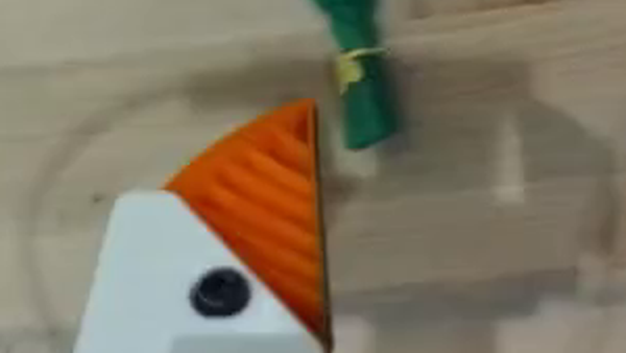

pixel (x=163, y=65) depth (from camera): 40.2 cm.
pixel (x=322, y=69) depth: 40.6 cm.
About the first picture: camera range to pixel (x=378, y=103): 39.4 cm.
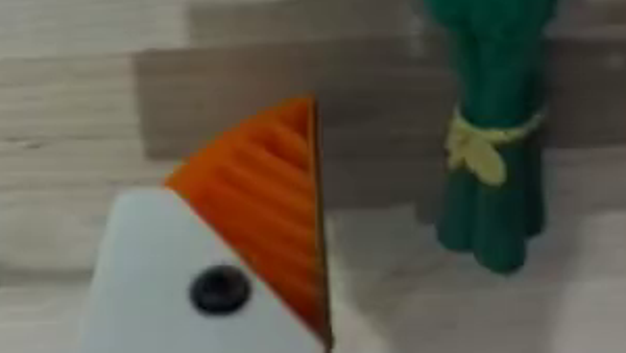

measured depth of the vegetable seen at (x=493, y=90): 14.2 cm.
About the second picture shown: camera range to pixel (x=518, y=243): 16.0 cm.
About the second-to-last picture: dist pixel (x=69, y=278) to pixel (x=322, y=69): 17.4 cm.
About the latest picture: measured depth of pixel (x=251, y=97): 15.5 cm.
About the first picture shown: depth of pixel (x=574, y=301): 39.7 cm.
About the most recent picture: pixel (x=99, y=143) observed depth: 16.0 cm.
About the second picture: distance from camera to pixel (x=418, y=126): 16.0 cm.
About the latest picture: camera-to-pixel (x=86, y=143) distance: 16.0 cm.
